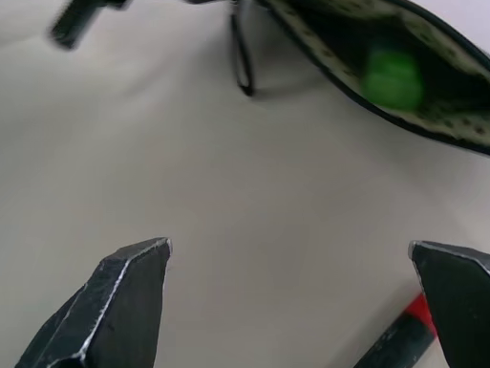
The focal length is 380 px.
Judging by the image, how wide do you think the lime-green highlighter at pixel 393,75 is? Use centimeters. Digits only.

3.1

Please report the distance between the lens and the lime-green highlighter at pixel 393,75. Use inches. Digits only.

7.9

